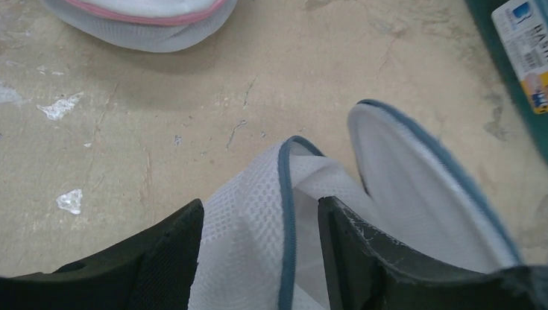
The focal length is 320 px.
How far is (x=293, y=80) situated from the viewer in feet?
0.967

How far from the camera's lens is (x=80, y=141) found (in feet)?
0.781

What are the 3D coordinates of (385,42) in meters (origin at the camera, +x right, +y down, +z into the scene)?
(0.118, -0.119, 0.332)

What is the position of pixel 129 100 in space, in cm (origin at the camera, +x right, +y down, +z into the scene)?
(-11.3, -4.2, 25.3)

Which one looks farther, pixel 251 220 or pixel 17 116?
pixel 17 116

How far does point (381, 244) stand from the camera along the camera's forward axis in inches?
3.62

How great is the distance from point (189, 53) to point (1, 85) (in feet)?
0.445

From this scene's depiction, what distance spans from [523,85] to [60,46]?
449mm

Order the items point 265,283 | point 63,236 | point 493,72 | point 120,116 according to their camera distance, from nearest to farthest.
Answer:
point 265,283, point 63,236, point 120,116, point 493,72

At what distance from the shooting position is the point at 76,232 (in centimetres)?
22.7

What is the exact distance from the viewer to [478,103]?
351 millimetres

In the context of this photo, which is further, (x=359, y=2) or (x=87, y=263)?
(x=359, y=2)

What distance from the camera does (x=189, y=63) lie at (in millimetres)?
271

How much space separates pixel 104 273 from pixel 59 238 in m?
0.192

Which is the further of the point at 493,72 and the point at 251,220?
the point at 493,72

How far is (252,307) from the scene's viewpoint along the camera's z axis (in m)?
0.154

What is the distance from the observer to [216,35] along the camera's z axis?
11.15 inches

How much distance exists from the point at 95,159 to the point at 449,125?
0.335 m

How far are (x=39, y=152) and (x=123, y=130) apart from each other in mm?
57

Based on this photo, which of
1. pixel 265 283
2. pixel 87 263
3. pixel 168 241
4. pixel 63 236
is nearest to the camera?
pixel 87 263

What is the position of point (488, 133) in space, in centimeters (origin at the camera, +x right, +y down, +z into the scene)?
(23.9, -2.4, 34.6)

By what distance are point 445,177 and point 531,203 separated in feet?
0.945

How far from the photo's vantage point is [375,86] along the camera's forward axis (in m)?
0.318
